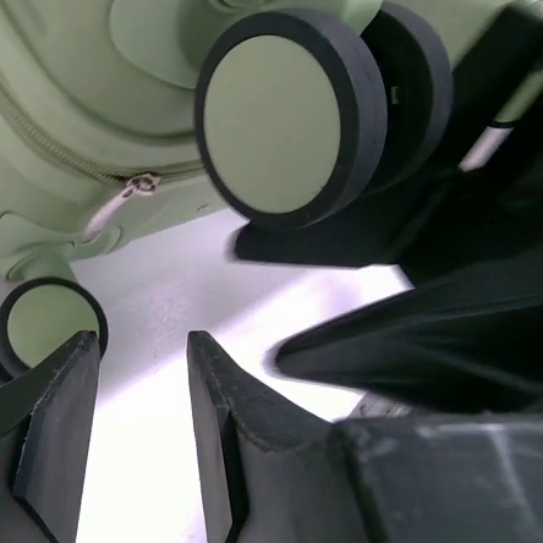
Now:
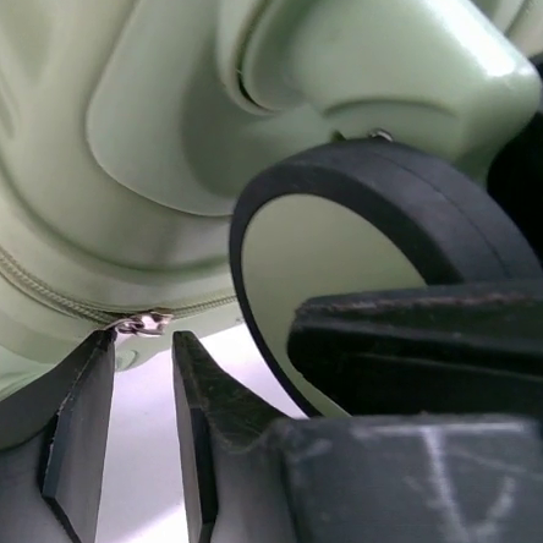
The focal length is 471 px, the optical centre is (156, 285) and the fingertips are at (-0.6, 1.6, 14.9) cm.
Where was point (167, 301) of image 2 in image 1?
[158, 167]
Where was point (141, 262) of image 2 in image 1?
[142, 129]
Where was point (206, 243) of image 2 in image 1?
[188, 115]
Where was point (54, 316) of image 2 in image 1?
[73, 181]
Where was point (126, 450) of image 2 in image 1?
[115, 325]
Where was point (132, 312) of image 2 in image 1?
[132, 174]
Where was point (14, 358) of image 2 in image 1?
[32, 229]
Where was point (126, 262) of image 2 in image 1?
[132, 129]
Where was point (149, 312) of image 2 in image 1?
[144, 175]
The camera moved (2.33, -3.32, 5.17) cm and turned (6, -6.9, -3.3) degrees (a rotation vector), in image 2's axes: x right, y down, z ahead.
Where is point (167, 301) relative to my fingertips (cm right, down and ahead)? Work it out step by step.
Match in image 1: (158, 167)
Lens distortion: small
With the camera's turn undone = (158, 167) rotated by (-6, 6.9, 3.3) degrees = (220, 219)
Shift in y = 219 - 301 = -82 px
Pixels from centre = 219 - 285 = -66 px
Depth = (focal length · move down - pixels from centre · move ahead) / shift = (471 · (-3.32) - (-66) · 5.17) / (-82) = (-1563.72 - (-341.22)) / (-82) = -1222.5 / (-82) = 14.9 cm
Right of the camera = (x - centre x) · depth / focal length = (167 - 156) · 14.9 / 471 = 0.3 cm
Down from the camera = (y - centre y) · depth / focal length = (301 - 285) · 14.9 / 471 = 0.5 cm
From the fingertips = (right, down, depth) - fingertips = (0.3, 0.5, 14.9) - (-0.6, 1.6, 14.9) = (0.9, -1.1, 0.0) cm
Is that point where the fingertips would close? maybe
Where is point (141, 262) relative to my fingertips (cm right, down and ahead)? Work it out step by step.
Match in image 1: (142, 129)
Lens distortion: small
With the camera's turn undone = (142, 129) rotated by (-6, 6.9, 3.3) degrees = (206, 183)
Shift in y = 183 - 262 = -79 px
Pixels from centre = 183 - 285 = -102 px
Depth = (focal length · move down - pixels from centre · move ahead) / shift = (471 · (-3.32) - (-102) · 5.17) / (-79) = (-1563.72 - (-527.34)) / (-79) = -1036.38 / (-79) = 13.1 cm
Right of the camera = (x - centre x) · depth / focal length = (141 - 156) · 13.1 / 471 = -0.4 cm
Down from the camera = (y - centre y) · depth / focal length = (262 - 285) · 13.1 / 471 = -0.6 cm
From the fingertips = (right, down, depth) - fingertips = (-0.4, -0.6, 13.1) - (-0.6, 1.6, 14.9) = (0.2, -2.2, -1.8) cm
Is that point where the fingertips would close? no
